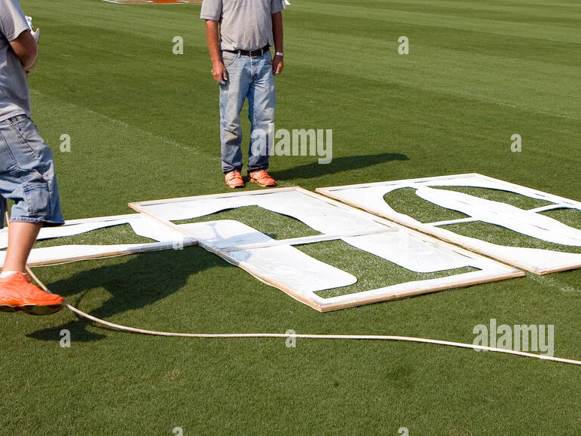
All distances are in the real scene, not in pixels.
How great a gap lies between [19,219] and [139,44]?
41.6ft

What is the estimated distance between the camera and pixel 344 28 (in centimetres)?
2134

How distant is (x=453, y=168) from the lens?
29.1 ft

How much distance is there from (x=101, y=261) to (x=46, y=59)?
9.60 m

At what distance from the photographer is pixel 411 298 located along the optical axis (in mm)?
5517

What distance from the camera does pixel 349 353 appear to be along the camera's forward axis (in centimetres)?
473

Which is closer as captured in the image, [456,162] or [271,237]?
[271,237]

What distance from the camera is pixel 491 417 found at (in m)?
4.12

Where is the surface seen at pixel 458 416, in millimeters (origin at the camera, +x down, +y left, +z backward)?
(890, -752, -4119)

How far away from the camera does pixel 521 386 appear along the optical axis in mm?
4424

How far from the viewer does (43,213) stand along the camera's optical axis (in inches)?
186

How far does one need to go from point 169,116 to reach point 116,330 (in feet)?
19.8

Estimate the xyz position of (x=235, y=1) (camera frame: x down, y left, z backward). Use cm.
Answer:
(-188, 48, -782)

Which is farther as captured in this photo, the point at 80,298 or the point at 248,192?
the point at 248,192

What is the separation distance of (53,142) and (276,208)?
3100 millimetres

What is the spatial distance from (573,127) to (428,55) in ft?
21.3

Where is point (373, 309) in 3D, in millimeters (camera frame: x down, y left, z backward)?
(531, -482, -5328)

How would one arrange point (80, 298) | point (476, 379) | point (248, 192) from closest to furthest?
point (476, 379)
point (80, 298)
point (248, 192)

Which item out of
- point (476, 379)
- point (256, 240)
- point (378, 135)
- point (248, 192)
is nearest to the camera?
point (476, 379)

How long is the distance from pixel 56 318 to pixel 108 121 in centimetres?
553

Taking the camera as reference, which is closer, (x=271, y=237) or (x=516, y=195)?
(x=271, y=237)

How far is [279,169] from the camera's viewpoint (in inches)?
348

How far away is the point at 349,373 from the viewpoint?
4502 millimetres
